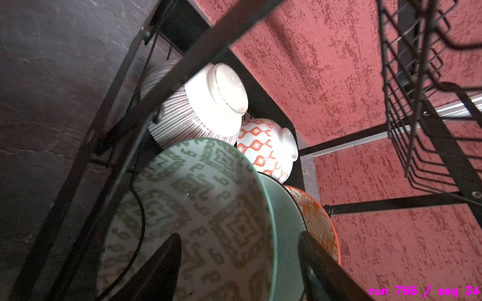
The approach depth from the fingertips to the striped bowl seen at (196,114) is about 0.08 m.
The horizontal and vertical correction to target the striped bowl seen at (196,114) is 0.03 m to the left and 0.05 m up.
